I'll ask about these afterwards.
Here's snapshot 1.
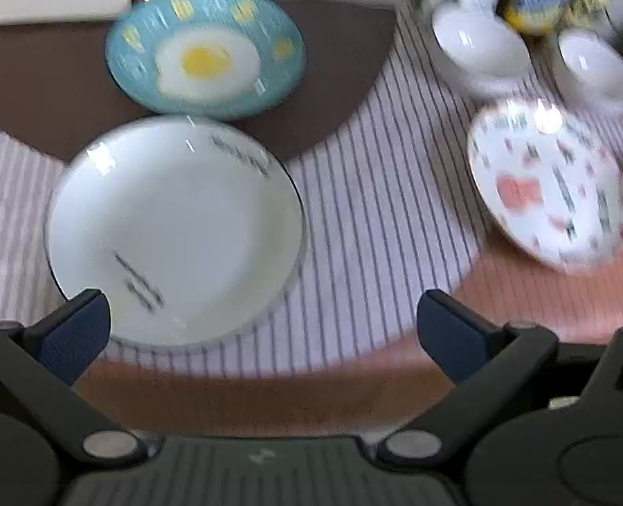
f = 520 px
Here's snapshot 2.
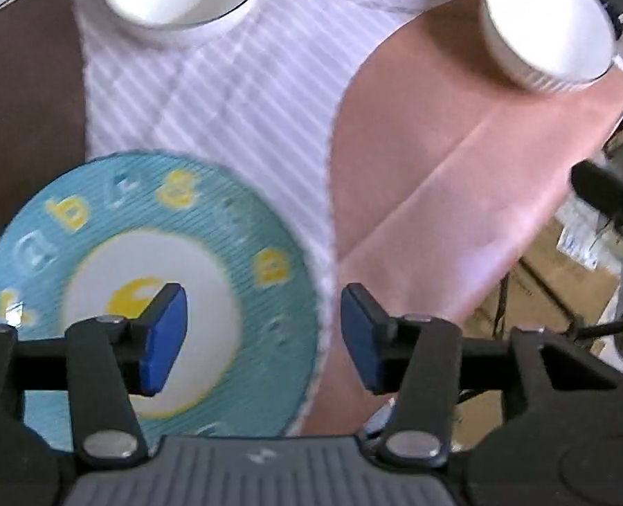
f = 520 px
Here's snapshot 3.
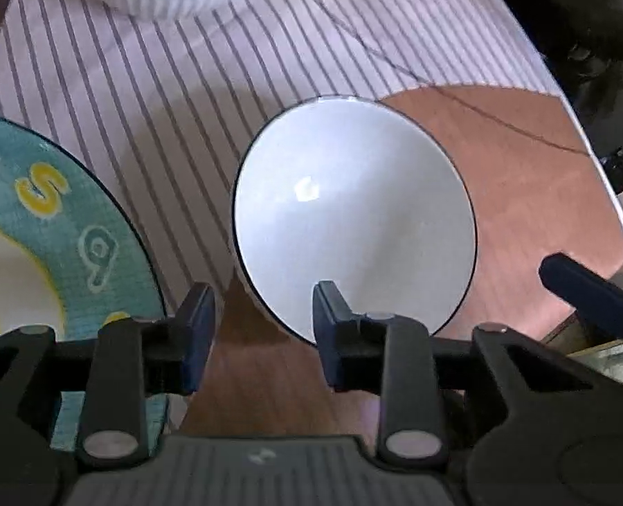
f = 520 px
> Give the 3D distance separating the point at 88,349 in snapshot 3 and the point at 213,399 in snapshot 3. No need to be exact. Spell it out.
thirteen centimetres
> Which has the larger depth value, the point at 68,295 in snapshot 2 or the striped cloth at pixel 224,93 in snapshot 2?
the striped cloth at pixel 224,93 in snapshot 2
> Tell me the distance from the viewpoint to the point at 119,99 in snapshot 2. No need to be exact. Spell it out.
thirty-two centimetres
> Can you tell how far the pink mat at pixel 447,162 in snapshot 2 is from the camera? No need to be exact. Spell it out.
thirty-four centimetres
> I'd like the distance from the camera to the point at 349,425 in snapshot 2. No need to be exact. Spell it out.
thirty centimetres
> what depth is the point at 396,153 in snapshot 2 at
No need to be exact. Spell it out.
thirty-three centimetres
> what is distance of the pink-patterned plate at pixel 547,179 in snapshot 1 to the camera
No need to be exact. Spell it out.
forty-six centimetres
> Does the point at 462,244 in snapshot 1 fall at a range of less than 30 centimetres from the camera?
no
